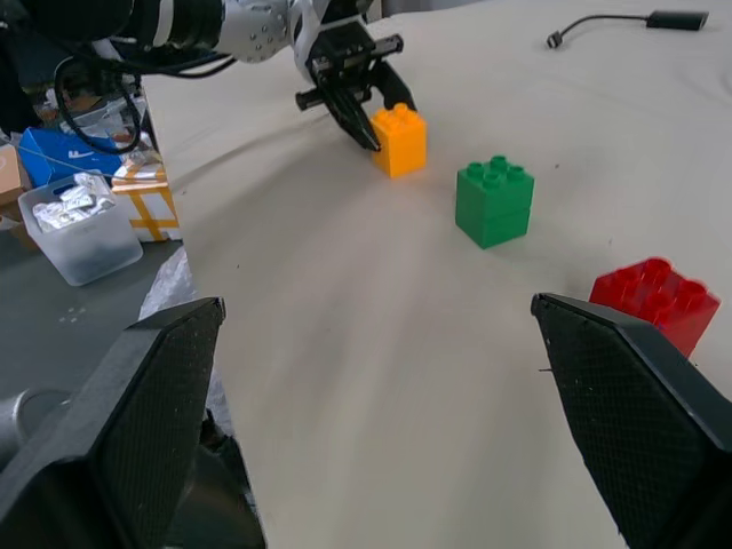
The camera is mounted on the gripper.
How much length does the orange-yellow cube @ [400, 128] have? 4.9 cm
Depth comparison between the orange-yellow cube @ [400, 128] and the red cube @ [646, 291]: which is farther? the orange-yellow cube
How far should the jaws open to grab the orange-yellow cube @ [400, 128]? 3.3 cm
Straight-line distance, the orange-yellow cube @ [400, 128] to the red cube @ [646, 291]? 19.2 cm
